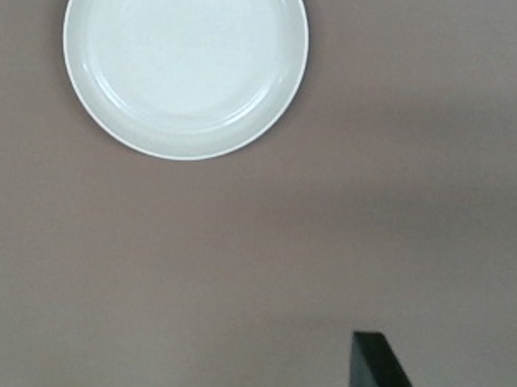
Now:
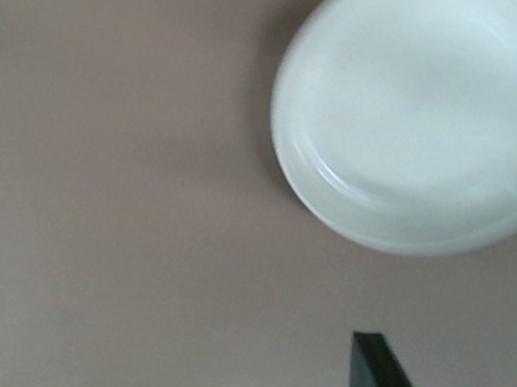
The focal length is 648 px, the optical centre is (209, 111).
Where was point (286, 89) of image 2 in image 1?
[74, 55]
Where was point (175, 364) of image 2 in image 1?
[83, 317]
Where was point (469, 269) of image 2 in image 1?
[280, 168]
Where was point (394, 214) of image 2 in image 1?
[197, 135]
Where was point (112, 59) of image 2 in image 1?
out of view
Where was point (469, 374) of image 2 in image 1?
[321, 262]
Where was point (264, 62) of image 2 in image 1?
[60, 43]
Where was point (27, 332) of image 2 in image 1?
out of view
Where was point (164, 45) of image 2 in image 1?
out of view
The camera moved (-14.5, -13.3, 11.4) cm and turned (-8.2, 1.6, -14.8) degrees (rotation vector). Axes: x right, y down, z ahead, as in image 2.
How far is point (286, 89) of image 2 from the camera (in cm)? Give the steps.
Same point in image 1: (74, 55)
Lens distortion: small
Without the rotation = (74, 55) rotated by (8.2, -1.6, 14.8) degrees = (83, -76)
Disparity in x = 83 - 286 = -203 px
Pixels from centre = 83 - 209 = -126 px
Depth = (focal length × move right - pixels from centre × move ahead) / disparity = (648 × (-14.5) - (-126) × 11.4) / (-203) = (-9396 - (-1436.4)) / (-203) = -7959.6 / (-203) = 39.2 cm
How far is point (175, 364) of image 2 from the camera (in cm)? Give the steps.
Same point in image 1: (83, 317)
Lens distortion: small
Without the rotation = (83, 317) rotated by (8.2, -1.6, 14.8) degrees = (33, 181)
Disparity in y = 181 - 364 = -183 px
Pixels from centre = 181 - 111 = 70 px
Depth = (focal length × move down - pixels from centre × move ahead) / disparity = (648 × (-13.3) - 70 × 11.4) / (-183) = (-8618.4 - 798) / (-183) = -9416.4 / (-183) = 51.5 cm
